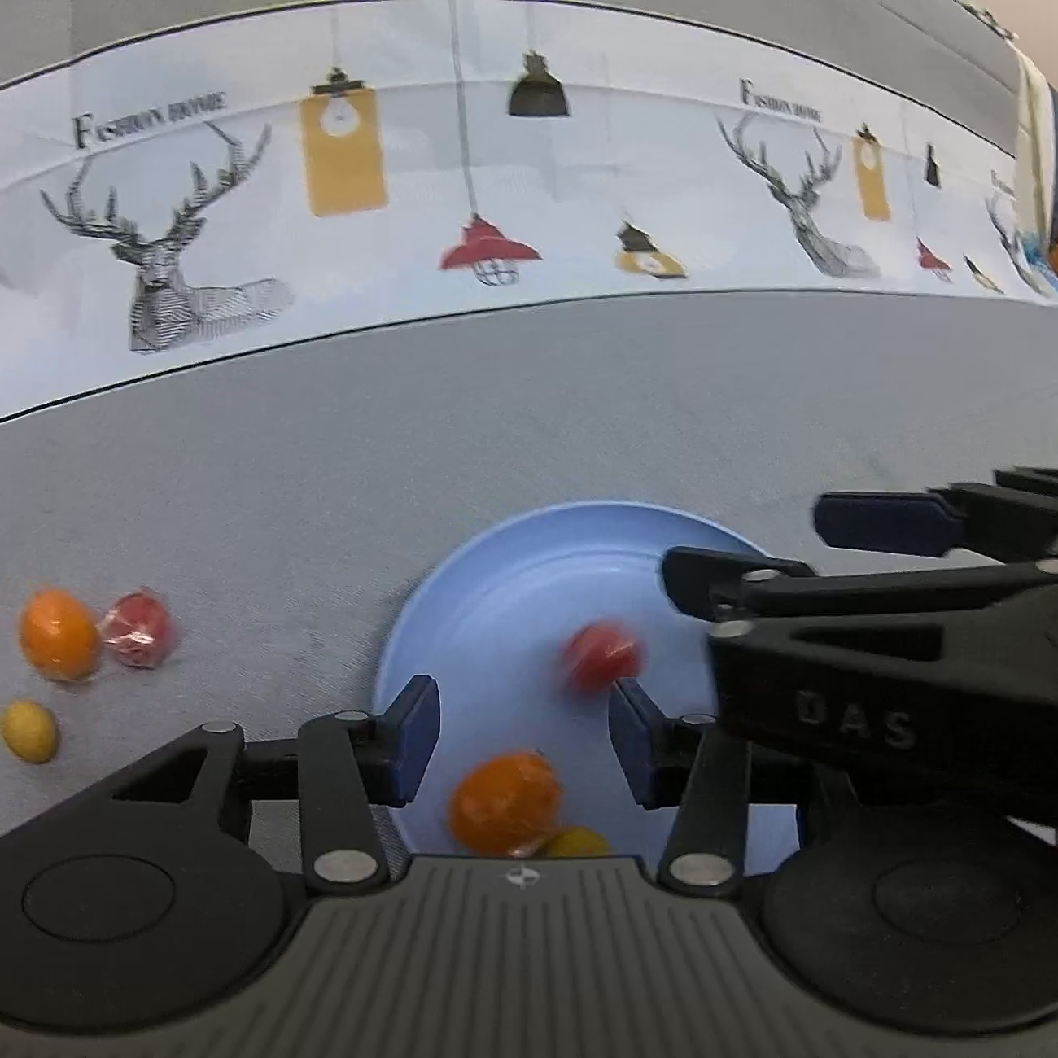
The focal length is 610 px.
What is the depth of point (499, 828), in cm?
18.2
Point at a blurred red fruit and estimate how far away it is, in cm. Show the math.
Pixel: (601, 655)
Endpoints: (562, 673), (637, 638)
Size in the image = √((637 − 562)² + (673 − 638)²) = 83 px
Actual size ≈ 3.3 cm
Distance = focal length × actual size / size in the image = 610 × 3.3 / 83 = 24.3 cm
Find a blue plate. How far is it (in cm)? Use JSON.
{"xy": [481, 570], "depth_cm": 25.4}
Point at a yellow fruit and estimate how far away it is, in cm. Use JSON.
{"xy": [574, 843], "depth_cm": 18.7}
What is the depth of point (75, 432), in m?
0.29
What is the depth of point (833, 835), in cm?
6.1
